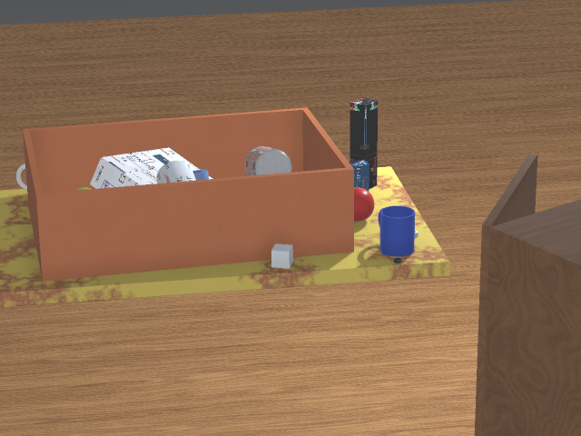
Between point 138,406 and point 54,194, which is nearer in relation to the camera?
point 54,194

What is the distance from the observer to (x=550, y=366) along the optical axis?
2.201m

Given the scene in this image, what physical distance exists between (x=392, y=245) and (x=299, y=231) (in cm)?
18.2

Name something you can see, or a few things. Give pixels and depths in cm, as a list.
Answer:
- cube (282,255): 304.5 cm
- mug (397,231): 308.0 cm

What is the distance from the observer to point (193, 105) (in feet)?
21.213

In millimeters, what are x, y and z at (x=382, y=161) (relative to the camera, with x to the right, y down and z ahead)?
(333, -205, 5823)

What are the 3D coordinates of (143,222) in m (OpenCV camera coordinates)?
(-0.274, 0.008, 3.009)

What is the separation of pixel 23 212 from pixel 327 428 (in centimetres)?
105.9

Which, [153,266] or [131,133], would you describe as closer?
[153,266]

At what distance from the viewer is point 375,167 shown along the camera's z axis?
11.302ft

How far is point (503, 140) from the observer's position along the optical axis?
19.770ft

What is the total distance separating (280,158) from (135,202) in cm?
34.2

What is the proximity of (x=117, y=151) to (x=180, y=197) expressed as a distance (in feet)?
1.298

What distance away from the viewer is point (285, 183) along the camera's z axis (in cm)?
304.2

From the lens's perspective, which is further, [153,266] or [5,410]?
[5,410]

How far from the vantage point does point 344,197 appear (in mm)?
3079

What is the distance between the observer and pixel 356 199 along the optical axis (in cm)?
323.5

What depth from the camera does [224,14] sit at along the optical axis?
25.657 feet
